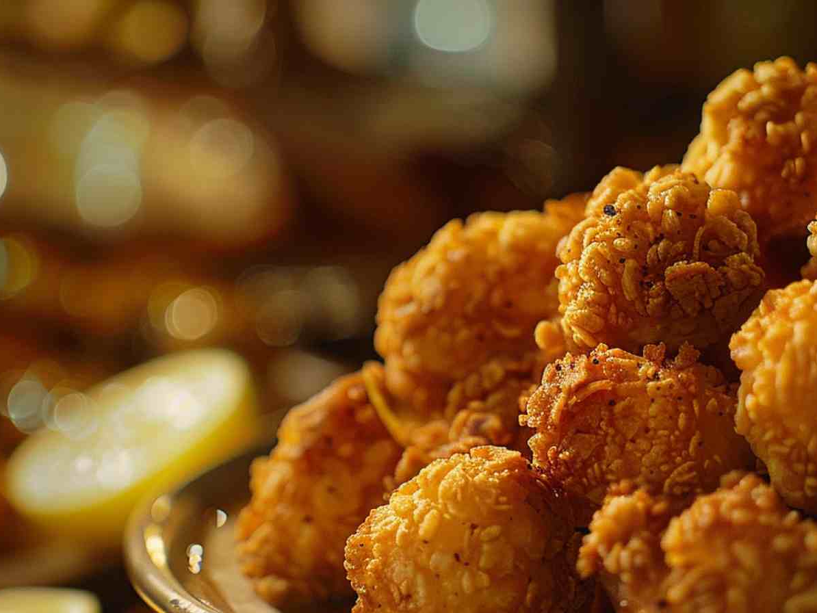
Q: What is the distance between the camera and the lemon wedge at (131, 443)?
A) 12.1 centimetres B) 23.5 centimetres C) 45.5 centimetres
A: C) 45.5 centimetres
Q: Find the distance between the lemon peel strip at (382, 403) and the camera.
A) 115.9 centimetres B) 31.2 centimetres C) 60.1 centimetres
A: B) 31.2 centimetres
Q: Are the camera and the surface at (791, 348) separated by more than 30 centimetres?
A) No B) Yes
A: A) No
